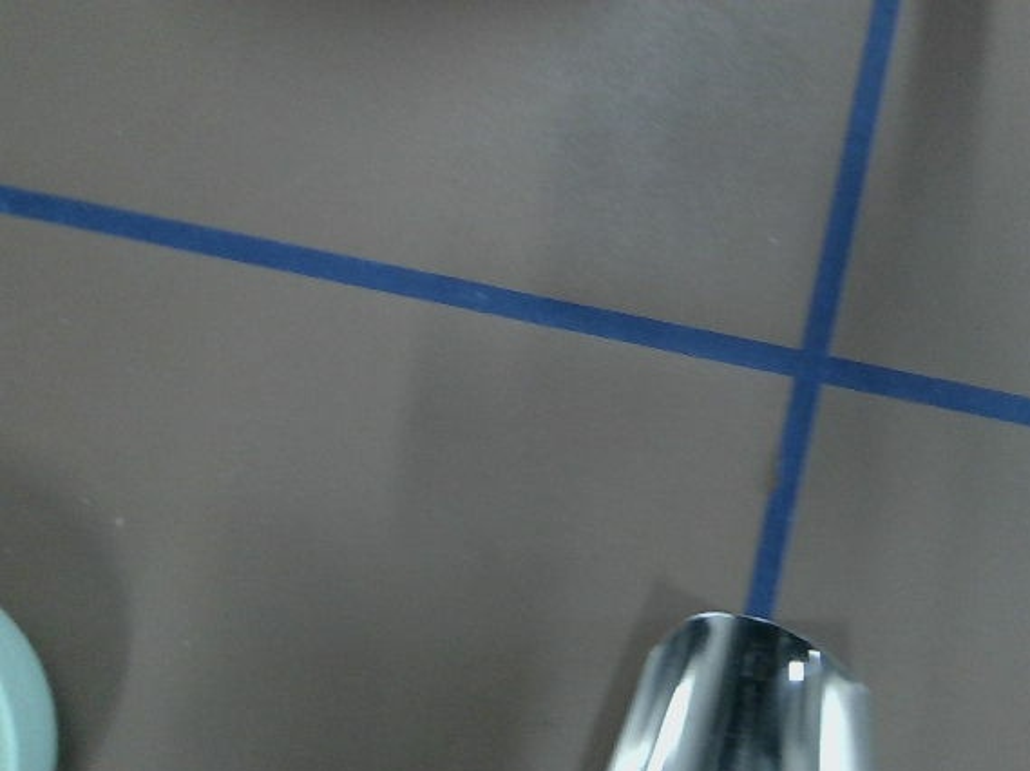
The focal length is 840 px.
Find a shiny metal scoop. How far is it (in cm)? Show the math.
Pixel: (737, 770)
Edges: (618, 741), (867, 741)
Size in pixels = 867 - 618 = 249 px
Physical size ≈ 8.6 cm
Distance = focal length × physical size / size in pixels = 840 × 8.6 / 249 = 29.0 cm
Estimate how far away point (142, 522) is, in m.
0.286
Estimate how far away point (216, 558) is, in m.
0.286
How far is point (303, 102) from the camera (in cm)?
29.9
